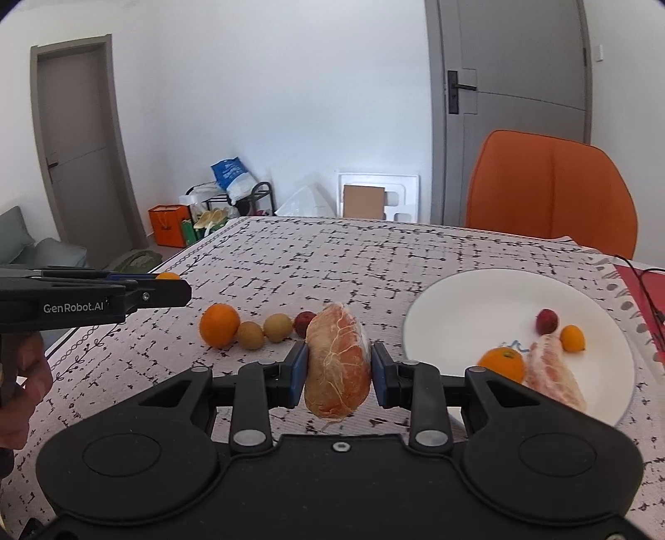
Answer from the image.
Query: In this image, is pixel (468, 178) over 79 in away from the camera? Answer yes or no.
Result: No
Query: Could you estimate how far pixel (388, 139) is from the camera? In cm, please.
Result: Approx. 157.2 cm
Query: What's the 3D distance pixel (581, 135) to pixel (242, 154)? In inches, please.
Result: Approx. 81.7 in
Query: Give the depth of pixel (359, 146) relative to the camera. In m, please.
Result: Approx. 1.646 m
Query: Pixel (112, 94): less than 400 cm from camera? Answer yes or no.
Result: Yes
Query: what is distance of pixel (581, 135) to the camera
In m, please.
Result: Approx. 1.140 m
